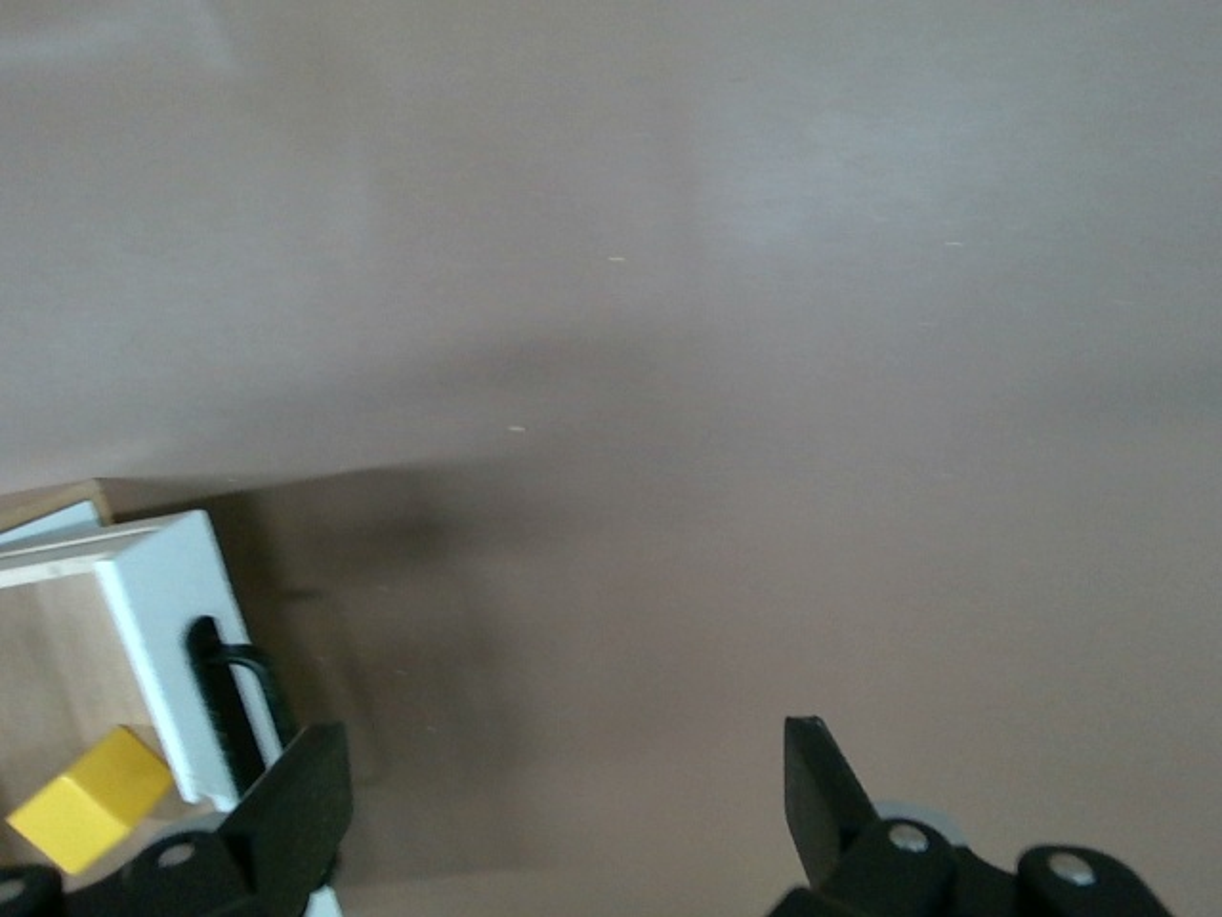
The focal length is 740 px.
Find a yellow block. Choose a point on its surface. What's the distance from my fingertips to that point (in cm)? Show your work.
Where the fingertips would meet: at (567, 730), depth ≈ 16.4 cm
Yellow block: at (90, 807), depth ≈ 43.1 cm
Ahead = object depth - fingertip depth = 43.1 - 16.4 = 26.7 cm
Right of the fingertips ≈ -29.8 cm
Down from the fingertips ≈ 14.4 cm
Straight-line distance = √(ahead² + right² + down²) = √(26.7² + (-29.8)² + 14.4²) = 42.5 cm
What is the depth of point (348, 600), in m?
0.56
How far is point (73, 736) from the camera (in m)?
0.48
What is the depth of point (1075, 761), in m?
0.55
